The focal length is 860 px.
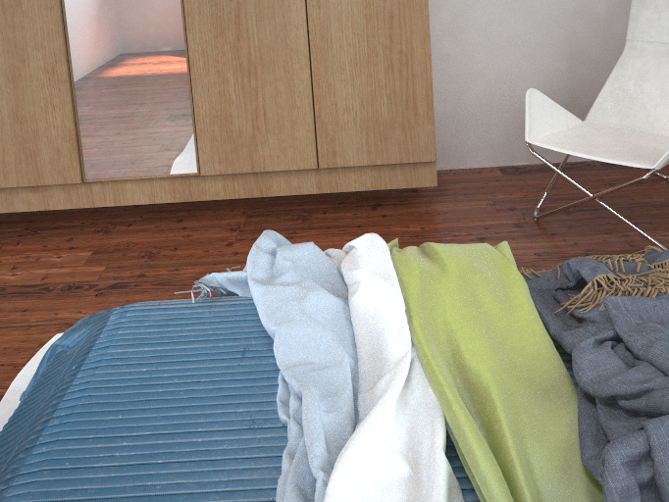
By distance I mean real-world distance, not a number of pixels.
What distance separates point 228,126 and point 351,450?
198 cm

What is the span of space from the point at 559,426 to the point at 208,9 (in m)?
2.09

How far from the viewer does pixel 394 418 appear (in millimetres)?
1491

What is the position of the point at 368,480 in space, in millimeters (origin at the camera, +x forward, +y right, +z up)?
(1331, 50, -318)

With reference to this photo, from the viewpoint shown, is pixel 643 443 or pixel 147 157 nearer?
pixel 643 443

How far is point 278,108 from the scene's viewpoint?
3.11 meters

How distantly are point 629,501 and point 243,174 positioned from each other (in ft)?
7.63

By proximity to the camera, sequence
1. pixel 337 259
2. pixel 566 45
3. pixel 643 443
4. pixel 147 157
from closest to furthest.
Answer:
pixel 643 443, pixel 337 259, pixel 147 157, pixel 566 45

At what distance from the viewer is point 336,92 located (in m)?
3.08

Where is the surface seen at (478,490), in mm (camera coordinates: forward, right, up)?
(1328, 206, -332)

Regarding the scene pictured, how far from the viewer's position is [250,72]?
3.06m

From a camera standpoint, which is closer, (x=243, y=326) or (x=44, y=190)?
(x=243, y=326)

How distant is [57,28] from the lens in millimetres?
3020

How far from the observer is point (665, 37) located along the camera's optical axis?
309 centimetres

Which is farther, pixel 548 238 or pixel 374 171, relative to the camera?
pixel 374 171

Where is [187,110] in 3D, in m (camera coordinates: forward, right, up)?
(3.14, -0.54, 0.51)

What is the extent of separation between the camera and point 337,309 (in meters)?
1.85

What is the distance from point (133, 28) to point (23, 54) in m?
0.41

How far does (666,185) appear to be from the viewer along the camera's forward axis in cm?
341

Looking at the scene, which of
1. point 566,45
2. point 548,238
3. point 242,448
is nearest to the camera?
point 242,448

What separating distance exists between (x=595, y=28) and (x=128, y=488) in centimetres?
283

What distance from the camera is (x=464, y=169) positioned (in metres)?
3.79

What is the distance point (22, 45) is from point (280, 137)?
0.99 meters
